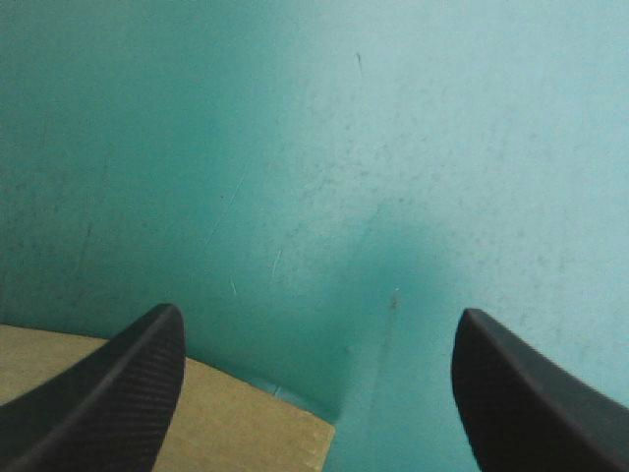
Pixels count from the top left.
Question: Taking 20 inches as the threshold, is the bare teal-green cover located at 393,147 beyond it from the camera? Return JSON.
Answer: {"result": false}

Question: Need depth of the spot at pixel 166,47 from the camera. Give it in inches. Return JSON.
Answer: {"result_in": 11.8}

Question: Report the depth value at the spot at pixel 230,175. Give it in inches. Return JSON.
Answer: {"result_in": 11.5}

